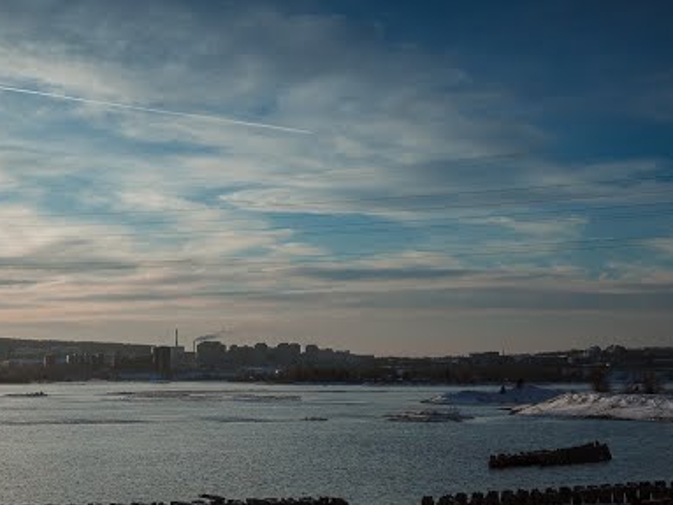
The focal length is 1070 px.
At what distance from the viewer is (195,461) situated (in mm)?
67497

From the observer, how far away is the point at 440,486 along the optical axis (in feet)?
180

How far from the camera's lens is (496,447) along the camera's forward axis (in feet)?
265

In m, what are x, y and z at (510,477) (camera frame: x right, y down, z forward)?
(9.52, 12.69, 61.13)

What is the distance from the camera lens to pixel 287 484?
5501cm

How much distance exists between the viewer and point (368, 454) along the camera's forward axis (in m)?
72.6

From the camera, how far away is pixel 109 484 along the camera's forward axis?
54.1m

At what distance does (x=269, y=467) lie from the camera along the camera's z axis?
64405 mm

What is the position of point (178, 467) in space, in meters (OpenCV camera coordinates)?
(-9.61, 13.08, 63.76)

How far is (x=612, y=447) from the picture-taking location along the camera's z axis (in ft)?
270

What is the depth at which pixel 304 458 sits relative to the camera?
228 ft
